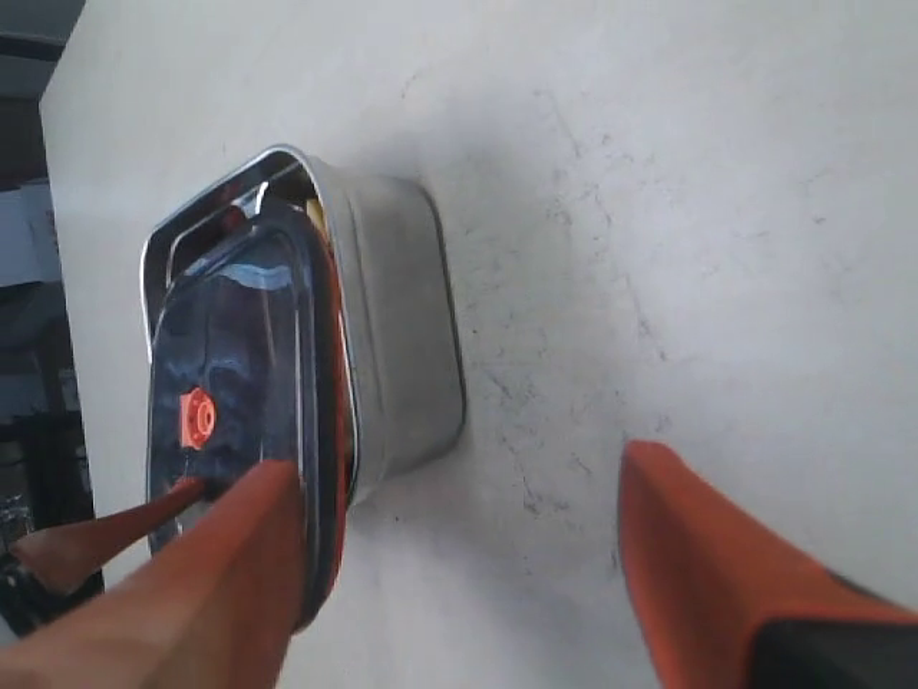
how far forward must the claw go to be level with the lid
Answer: about 146 mm
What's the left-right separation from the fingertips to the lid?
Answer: left: 80 mm
